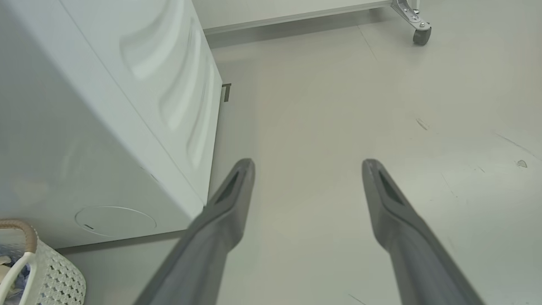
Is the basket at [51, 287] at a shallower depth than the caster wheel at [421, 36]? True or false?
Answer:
true
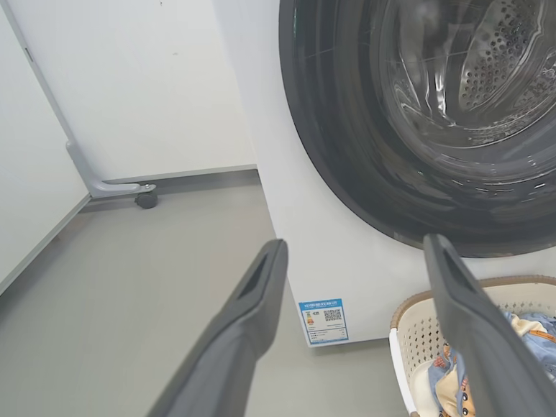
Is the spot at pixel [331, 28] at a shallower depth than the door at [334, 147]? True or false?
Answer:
true
